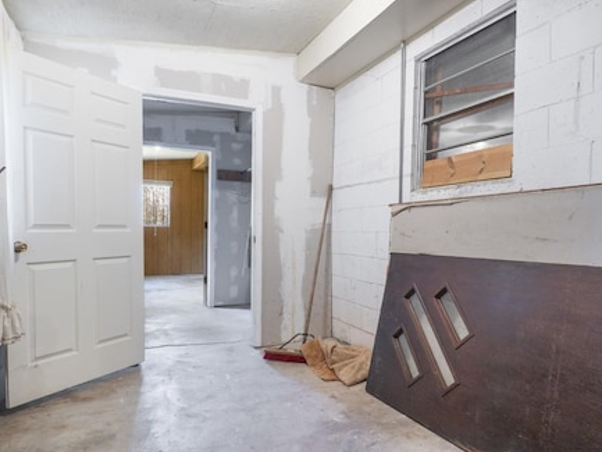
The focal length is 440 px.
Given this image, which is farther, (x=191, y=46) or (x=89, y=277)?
(x=191, y=46)

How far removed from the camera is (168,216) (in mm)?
9877

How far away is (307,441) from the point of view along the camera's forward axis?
205cm

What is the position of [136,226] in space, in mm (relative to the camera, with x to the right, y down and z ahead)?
(-1138, 5, 3217)

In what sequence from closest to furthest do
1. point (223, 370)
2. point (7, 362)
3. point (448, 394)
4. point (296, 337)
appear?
1. point (448, 394)
2. point (7, 362)
3. point (223, 370)
4. point (296, 337)

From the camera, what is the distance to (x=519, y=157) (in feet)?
6.97

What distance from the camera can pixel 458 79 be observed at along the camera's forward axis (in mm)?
2684

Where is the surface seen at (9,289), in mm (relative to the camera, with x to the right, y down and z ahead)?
(-1458, 326, 2347)

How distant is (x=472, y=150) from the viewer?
2.52m

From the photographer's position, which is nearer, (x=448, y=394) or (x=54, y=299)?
(x=448, y=394)

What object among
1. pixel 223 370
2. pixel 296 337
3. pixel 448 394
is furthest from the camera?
pixel 296 337

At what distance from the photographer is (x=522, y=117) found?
2.11 m

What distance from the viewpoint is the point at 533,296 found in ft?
5.87

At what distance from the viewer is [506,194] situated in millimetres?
2004

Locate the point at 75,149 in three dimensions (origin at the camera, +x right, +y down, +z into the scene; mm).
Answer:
(-1358, -461, 2839)

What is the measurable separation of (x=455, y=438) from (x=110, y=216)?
2.47 meters

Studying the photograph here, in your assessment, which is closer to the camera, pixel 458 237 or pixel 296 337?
pixel 458 237

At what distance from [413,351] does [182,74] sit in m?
2.71

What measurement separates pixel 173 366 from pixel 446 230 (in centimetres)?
220

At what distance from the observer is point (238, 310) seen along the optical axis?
18.3 ft

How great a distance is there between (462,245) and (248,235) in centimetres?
430

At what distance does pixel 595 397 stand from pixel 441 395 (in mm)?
750

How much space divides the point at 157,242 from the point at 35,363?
7.38 metres
